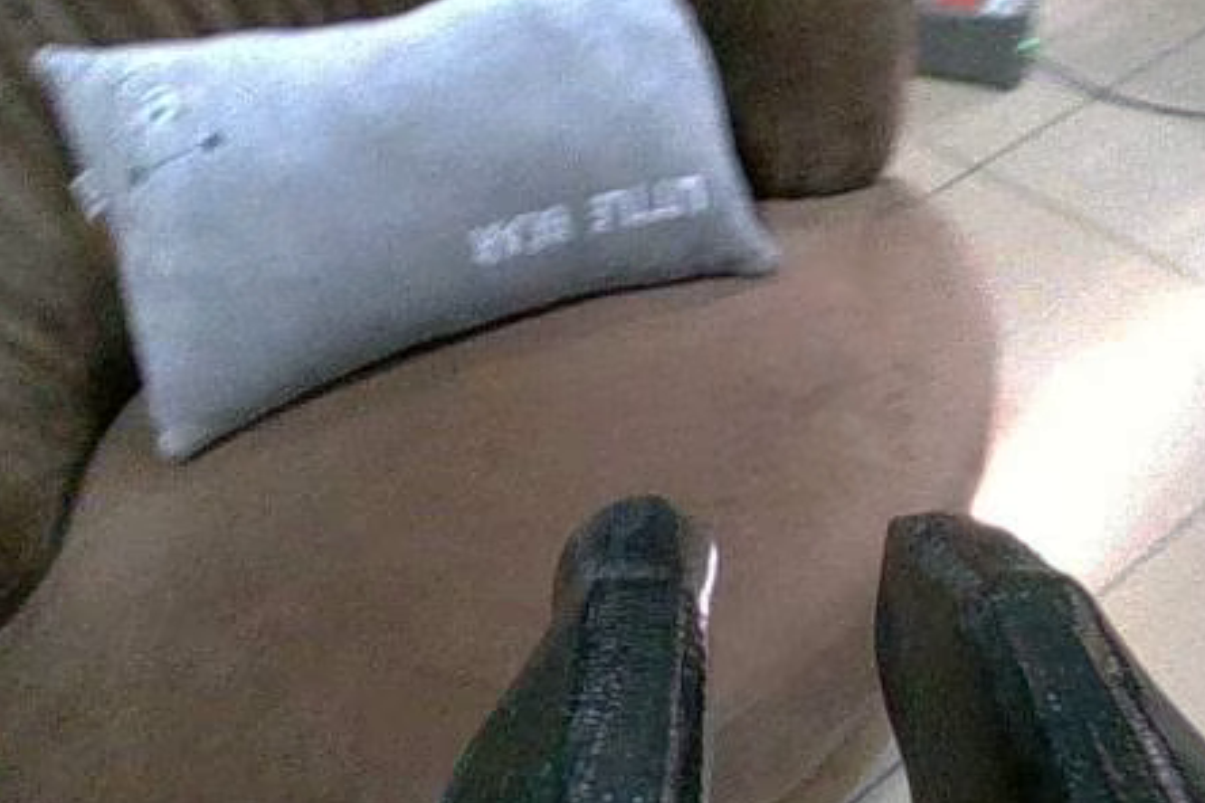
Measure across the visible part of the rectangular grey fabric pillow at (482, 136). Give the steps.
Real size: about 37.6 cm
Edges: (115, 254), (712, 63)
Size in the image = sqrt((712 - 115)^2 + (254 - 63)^2) = 627 px
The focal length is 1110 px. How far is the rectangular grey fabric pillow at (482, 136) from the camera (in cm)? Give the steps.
Distance = focal length * real size / size in the image = 1110 * 37.6 / 627 = 66.6 cm
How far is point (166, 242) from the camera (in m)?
0.636
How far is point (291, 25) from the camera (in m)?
0.762
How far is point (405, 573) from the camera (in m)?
0.577
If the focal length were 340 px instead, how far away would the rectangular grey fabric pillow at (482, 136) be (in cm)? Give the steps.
Distance = focal length * real size / size in the image = 340 * 37.6 / 627 = 20.4 cm
